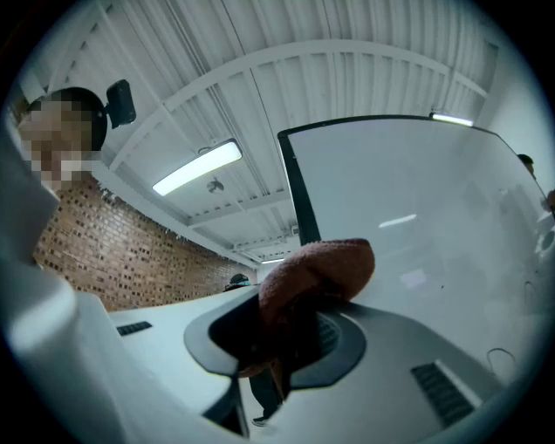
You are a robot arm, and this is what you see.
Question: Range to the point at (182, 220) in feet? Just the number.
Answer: 7.4

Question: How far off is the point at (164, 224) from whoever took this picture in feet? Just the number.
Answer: 6.0

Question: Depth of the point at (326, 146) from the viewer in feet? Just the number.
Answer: 0.7

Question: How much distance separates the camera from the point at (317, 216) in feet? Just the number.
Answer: 0.5

